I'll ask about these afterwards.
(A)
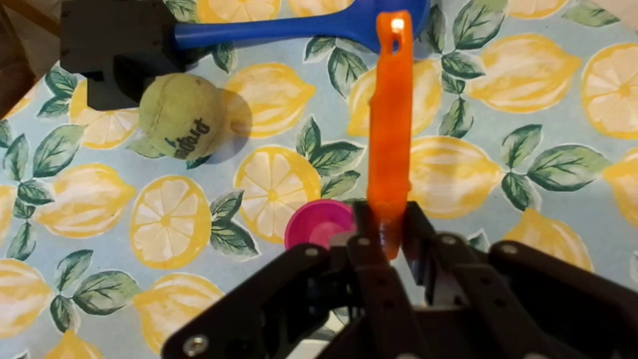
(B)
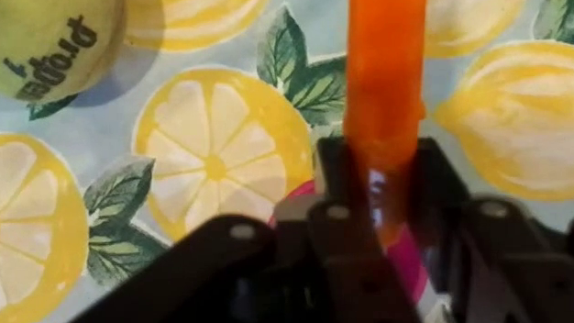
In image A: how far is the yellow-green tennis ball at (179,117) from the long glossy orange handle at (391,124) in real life About 17.0 centimeters.
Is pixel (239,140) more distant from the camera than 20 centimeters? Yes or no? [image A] Yes.
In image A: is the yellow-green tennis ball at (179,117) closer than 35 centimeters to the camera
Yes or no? Yes.
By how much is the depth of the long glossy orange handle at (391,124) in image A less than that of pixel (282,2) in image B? 13.6 centimeters.
